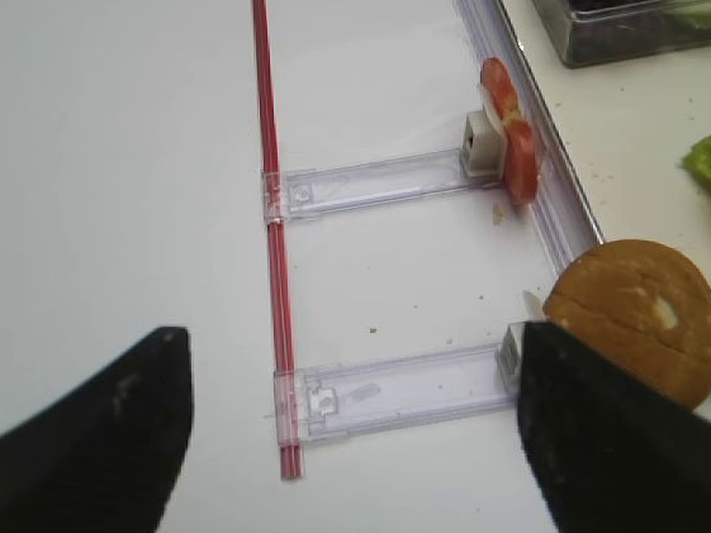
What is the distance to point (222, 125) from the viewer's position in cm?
43.1

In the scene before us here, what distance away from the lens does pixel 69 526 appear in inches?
2.82

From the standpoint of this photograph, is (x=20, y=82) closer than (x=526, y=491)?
No

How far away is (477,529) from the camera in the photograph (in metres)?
0.295

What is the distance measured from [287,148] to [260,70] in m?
0.082

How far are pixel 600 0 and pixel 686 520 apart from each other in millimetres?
418

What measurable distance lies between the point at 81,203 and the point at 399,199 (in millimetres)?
206

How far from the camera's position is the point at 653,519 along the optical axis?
0.077 meters

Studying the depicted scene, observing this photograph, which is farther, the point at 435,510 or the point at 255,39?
the point at 255,39

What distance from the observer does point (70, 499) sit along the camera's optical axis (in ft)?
0.237

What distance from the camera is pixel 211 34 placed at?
0.479m

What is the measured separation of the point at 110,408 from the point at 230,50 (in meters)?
0.431

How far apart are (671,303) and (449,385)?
0.370 ft

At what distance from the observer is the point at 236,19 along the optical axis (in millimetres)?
486

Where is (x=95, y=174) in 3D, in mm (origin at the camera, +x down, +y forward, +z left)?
(-62, 415, 175)

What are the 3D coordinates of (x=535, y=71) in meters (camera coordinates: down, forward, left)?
(-0.137, 0.431, -0.127)

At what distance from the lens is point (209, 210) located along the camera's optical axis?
39.4cm

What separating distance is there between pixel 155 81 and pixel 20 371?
0.226 meters

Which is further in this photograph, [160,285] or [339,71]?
[339,71]

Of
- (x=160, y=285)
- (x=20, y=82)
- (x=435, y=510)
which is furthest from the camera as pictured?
(x=20, y=82)

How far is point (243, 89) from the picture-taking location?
449 millimetres

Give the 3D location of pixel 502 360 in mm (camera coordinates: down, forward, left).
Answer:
(48, 327, -76)

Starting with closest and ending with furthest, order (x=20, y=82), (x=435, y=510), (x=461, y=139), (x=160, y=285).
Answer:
(x=435, y=510), (x=160, y=285), (x=461, y=139), (x=20, y=82)
